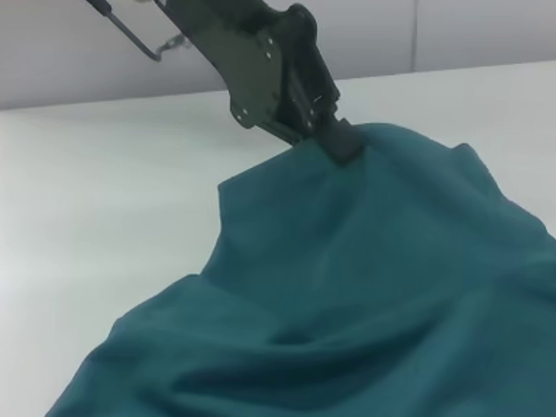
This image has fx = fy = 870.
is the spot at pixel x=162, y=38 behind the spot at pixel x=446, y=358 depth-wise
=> Yes.
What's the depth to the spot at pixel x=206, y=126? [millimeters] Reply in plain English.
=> Roughly 671 mm from the viewpoint.
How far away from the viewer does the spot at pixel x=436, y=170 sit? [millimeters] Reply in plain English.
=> 456 mm from the camera.
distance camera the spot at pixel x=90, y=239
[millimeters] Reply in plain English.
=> It's roughly 512 mm from the lens.
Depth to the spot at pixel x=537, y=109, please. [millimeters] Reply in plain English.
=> Around 677 mm.
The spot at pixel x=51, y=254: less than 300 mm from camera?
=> No.
